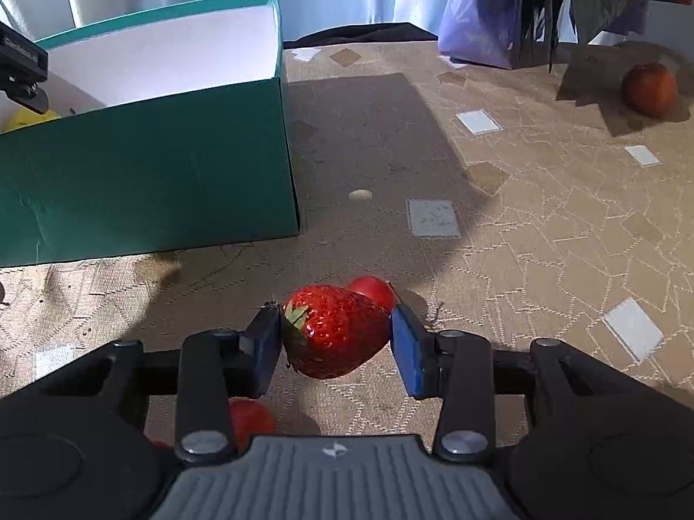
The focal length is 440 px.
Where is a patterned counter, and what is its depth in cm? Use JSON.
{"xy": [566, 195], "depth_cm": 30.8}
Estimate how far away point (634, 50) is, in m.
0.534
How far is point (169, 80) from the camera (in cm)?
40.8
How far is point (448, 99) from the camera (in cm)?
41.8
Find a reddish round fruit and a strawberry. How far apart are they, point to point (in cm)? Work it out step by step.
Reddish round fruit: at (650, 89), depth ≈ 37.8 cm
Strawberry: at (333, 331), depth ≈ 11.8 cm
Offset across the image ≈ 38.1 cm
Depth offset = 37.8 - 11.8 = 26.0 cm
Total distance = √(offset across the image² + depth offset²) = √(38.1² + 26.0²) = 46.1 cm
